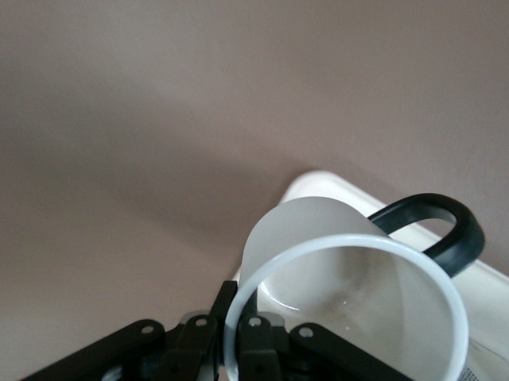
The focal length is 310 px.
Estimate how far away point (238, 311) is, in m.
0.122
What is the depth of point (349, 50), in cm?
29.5
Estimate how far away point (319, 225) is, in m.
0.123
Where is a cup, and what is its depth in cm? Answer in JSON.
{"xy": [326, 265], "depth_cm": 19.0}
